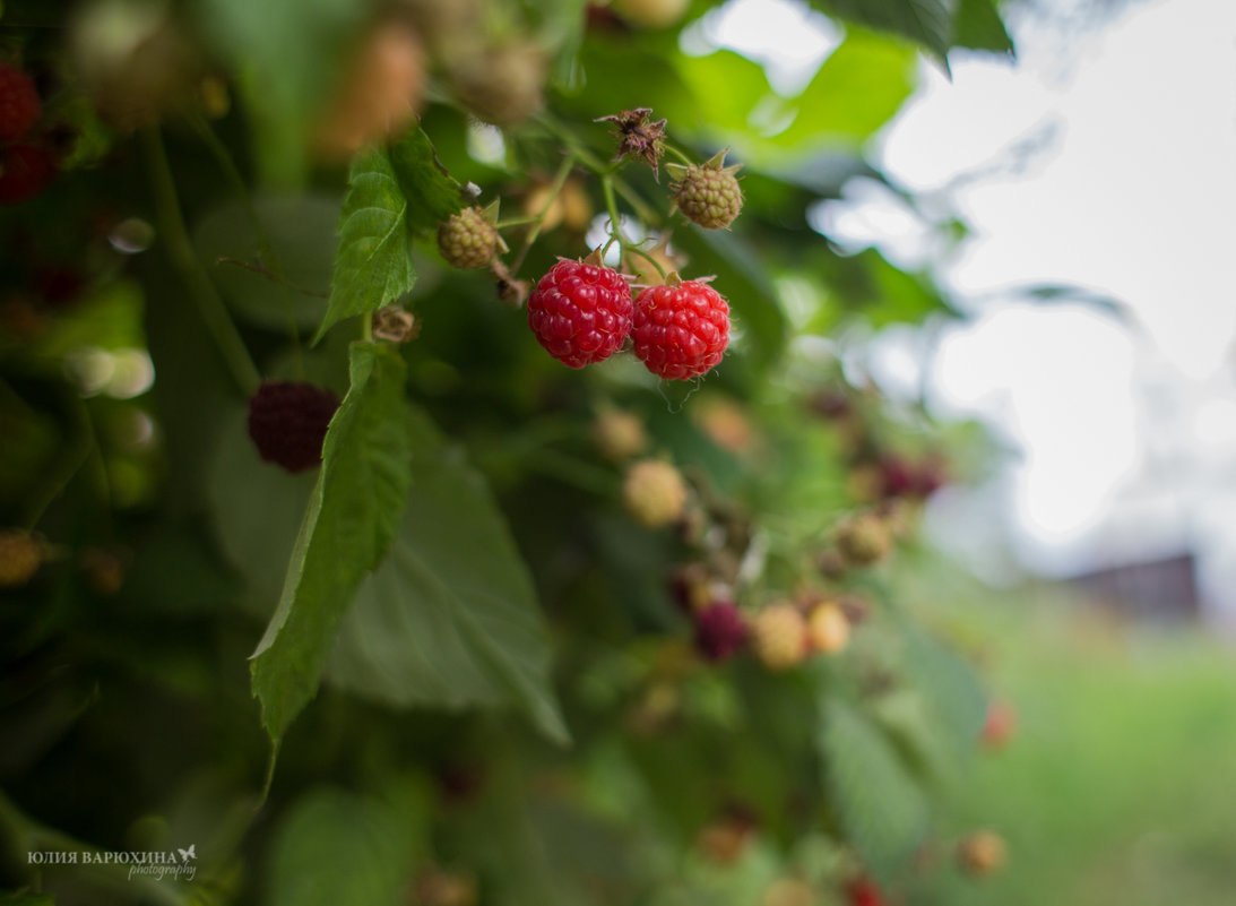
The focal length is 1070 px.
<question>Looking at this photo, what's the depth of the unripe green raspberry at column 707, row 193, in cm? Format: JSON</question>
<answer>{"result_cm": 18.1}</answer>
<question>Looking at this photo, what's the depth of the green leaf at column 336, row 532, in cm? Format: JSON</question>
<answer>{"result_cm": 17.8}</answer>
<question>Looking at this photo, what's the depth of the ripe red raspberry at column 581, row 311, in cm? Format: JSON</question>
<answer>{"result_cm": 17.2}</answer>
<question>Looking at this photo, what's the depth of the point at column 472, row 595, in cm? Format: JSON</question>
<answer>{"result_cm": 24.4}</answer>
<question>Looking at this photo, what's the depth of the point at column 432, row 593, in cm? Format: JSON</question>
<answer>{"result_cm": 24.4}</answer>
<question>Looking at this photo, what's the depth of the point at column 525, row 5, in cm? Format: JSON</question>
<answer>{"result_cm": 15.8}</answer>
